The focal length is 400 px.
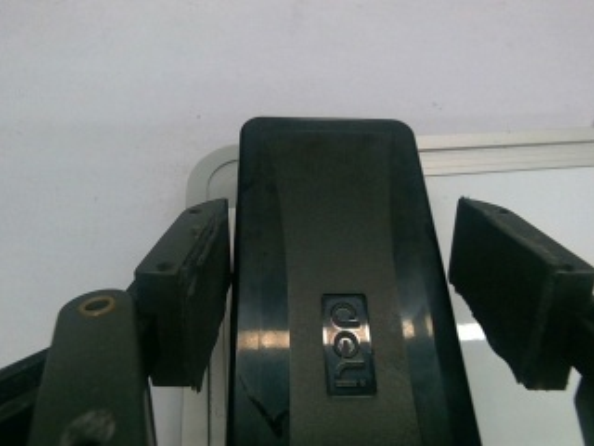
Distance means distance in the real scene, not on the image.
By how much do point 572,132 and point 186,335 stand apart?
15.5 cm

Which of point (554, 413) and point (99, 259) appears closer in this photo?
point (554, 413)

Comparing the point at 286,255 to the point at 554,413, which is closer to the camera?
the point at 286,255

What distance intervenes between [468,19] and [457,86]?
5.2cm

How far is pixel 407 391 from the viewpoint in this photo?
0.07m

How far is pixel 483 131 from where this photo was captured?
0.17 metres

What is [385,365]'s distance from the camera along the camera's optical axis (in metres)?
0.07

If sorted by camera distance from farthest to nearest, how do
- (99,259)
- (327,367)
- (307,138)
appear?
1. (99,259)
2. (307,138)
3. (327,367)

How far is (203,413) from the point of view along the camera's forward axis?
0.10 m

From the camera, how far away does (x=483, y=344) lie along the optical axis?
0.350 ft

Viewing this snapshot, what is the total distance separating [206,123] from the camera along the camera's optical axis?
16.3 cm

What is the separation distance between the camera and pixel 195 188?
0.431ft

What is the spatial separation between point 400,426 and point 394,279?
1.06 inches

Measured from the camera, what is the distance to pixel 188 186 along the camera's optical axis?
13.1 centimetres

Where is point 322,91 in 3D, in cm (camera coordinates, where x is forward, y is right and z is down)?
(17.4, 1.1, -5.6)

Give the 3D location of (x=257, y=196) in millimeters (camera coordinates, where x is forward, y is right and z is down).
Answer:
(92, -9, -6)

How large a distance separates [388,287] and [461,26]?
0.575ft
